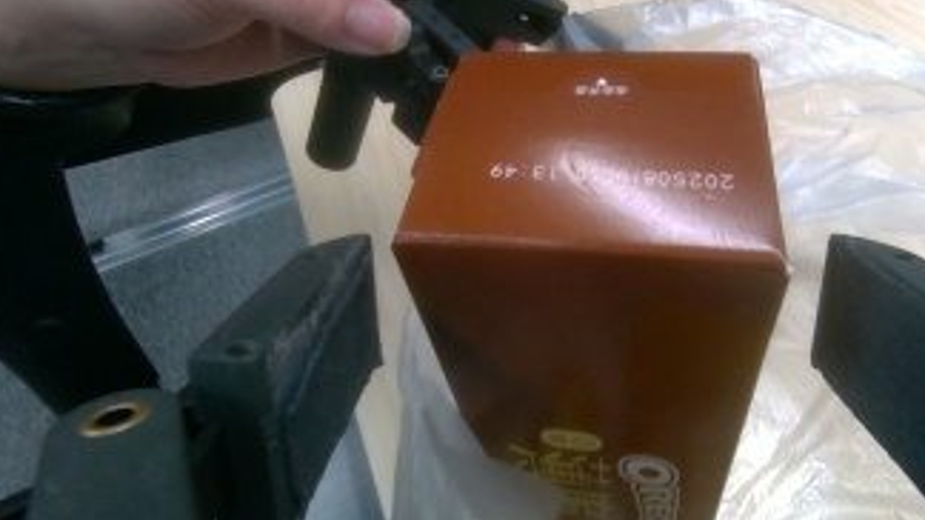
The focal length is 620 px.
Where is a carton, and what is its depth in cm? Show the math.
Pixel: (598, 187)
Edge pixels: (421, 311), (777, 311)
Size in pixels = 777 - 421 = 356 px
True size: about 5.1 cm
Distance from the camera = focal length * true size / size in pixels = 620 * 5.1 / 356 = 8.9 cm
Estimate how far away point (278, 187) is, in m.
1.37
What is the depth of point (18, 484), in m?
0.97
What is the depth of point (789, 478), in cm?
23.5
